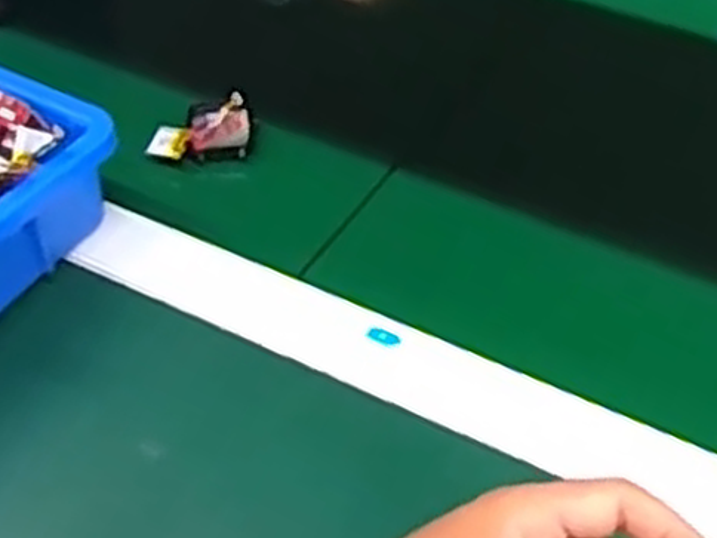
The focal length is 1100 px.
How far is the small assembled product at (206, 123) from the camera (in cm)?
61.3
